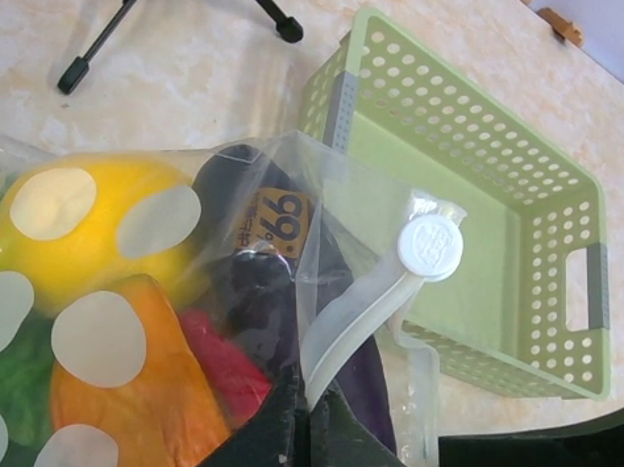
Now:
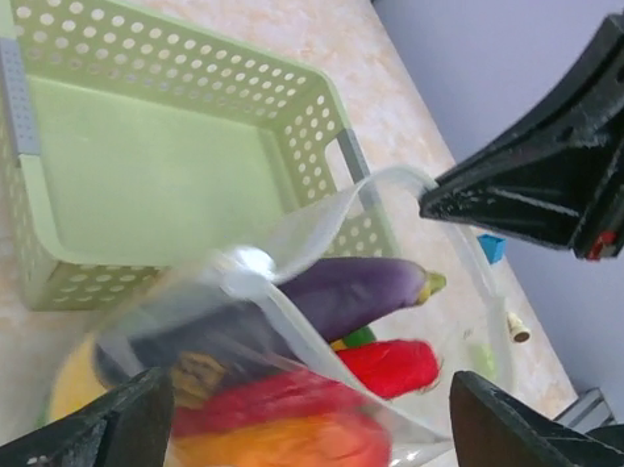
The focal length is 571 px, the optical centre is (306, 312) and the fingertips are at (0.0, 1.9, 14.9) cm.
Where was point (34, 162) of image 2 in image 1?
[336, 181]
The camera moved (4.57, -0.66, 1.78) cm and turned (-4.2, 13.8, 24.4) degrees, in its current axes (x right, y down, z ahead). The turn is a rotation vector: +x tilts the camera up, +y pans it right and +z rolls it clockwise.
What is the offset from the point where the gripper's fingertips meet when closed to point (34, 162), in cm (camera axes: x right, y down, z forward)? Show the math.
Same point in image 1: (336, 181)
Lens distortion: small
Without the rotation = (336, 181) rotated by (4.2, -13.8, -24.4) degrees = (131, 162)
Shift in x = 131 - 34 = 97 px
Pixels from centre = 131 - 306 = -175 px
Depth = (focal length × move right - pixels from centre × move ahead) / shift = (571 × 4.57 - (-175) × 1.78) / 97 = (2609.47 - (-311.5)) / 97 = 2920.97 / 97 = 30.1 cm
Right of the camera ≈ -14.5 cm
Down from the camera ≈ -8.0 cm
From the fingertips = (right, down, depth) - fingertips = (-14.5, -8.0, 30.1) - (0.0, 1.9, 14.9) = (-14.5, -9.9, 15.2) cm
Is that point where the fingertips would close? no
